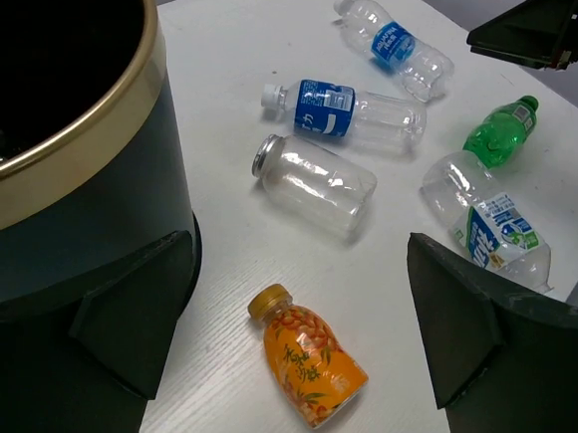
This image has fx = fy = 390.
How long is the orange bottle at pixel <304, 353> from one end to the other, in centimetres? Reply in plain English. The longest visible dimension of the orange bottle at pixel <304, 353> is 11.6 centimetres.
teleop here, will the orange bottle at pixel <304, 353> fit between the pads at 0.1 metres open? yep
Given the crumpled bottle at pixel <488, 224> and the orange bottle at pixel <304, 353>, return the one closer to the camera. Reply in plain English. Between the crumpled bottle at pixel <488, 224> and the orange bottle at pixel <304, 353>, the one that comes first in depth is the orange bottle.
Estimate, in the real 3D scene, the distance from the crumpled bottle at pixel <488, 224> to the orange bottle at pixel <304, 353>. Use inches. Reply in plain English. Measured in 3D, the distance from the crumpled bottle at pixel <488, 224> to the orange bottle at pixel <304, 353> is 9.5 inches.
